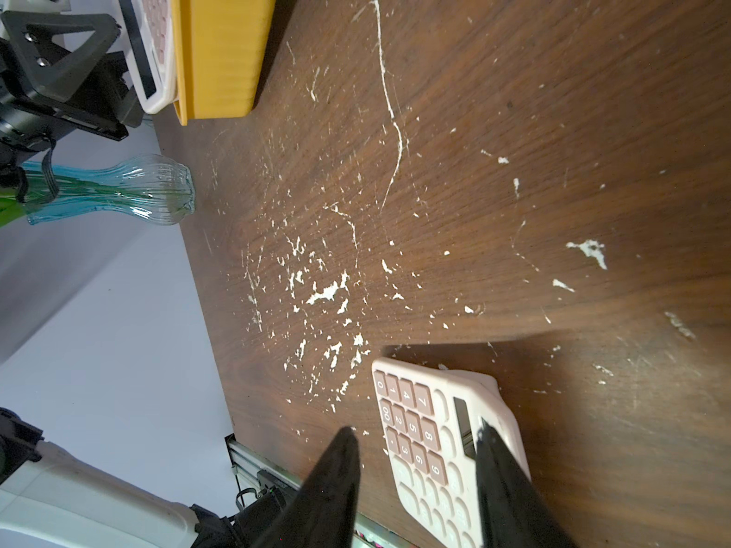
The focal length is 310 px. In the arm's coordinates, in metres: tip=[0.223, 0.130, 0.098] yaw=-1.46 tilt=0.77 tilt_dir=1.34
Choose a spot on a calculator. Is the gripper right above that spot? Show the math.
Calculator: at (434, 406)
Going straight down, the gripper lands at: (536, 344)
Gap right in the image ≈ -0.049 m
Gap up in the image ≈ -0.046 m
Image right, in the arm's axes = (cos(yaw), sin(yaw)) = (cos(-1.46), sin(-1.46)) = (0.111, -0.994)
Image up, in the arm's axes = (-sin(yaw), cos(yaw)) = (0.994, 0.111)
Move = gap right × image right + gap up × image up = -0.049 × (0.111, -0.994) + (-0.046) × (0.994, 0.111) = (-0.051, 0.044) m
Target = tip + move = (0.223, 0.130) + (-0.051, 0.044) = (0.172, 0.174) m
Length of the move = √((-0.051)² + 0.044²) = 0.067 m
Lined up (within 0.02 m)? 0.067 ≥ 0.02, so no
